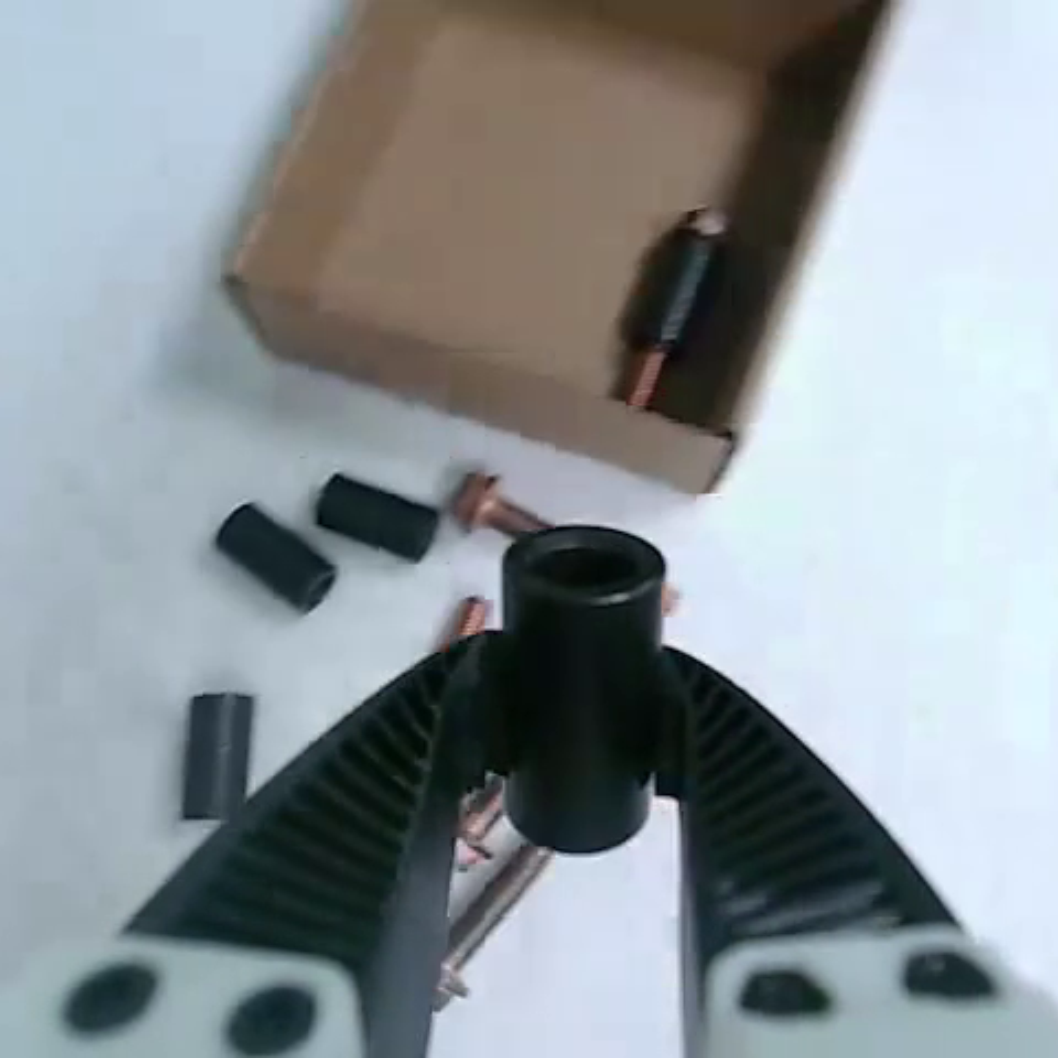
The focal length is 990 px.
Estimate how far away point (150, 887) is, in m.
0.281
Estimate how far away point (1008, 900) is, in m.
0.284
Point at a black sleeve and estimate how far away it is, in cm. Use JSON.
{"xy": [589, 702], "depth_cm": 12.3}
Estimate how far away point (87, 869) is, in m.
0.280
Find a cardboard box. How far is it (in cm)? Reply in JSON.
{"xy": [483, 366], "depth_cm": 27.2}
